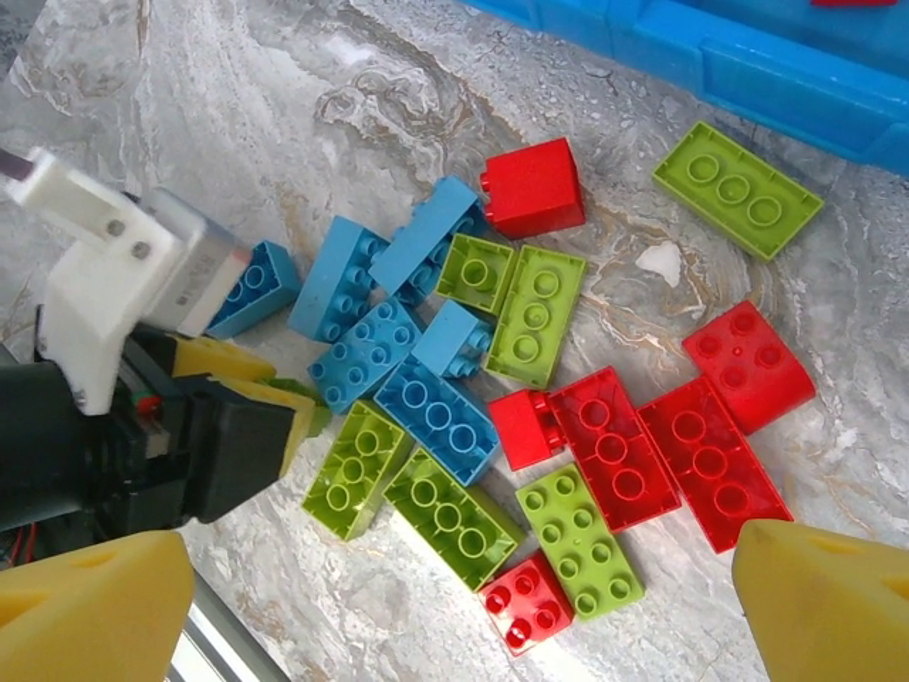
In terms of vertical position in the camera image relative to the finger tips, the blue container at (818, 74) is further up.
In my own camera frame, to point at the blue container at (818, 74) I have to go up.
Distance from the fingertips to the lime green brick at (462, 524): 17.1 cm.
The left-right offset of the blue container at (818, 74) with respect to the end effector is 12.7 cm to the right.
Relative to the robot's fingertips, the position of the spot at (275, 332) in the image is higher.
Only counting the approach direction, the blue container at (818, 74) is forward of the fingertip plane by 14.4 cm.
